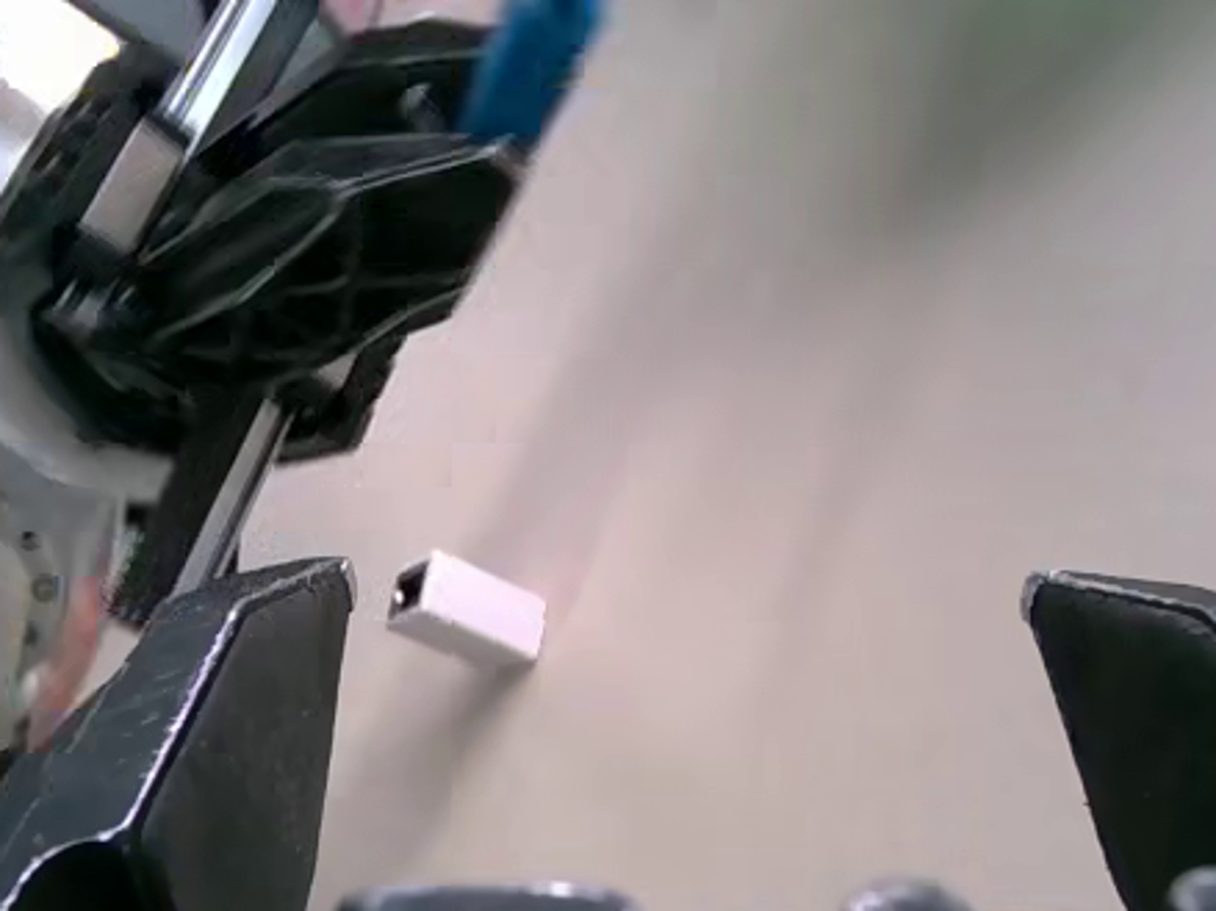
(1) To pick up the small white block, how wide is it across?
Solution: 2.2 cm
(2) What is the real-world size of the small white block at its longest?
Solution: 3.9 cm
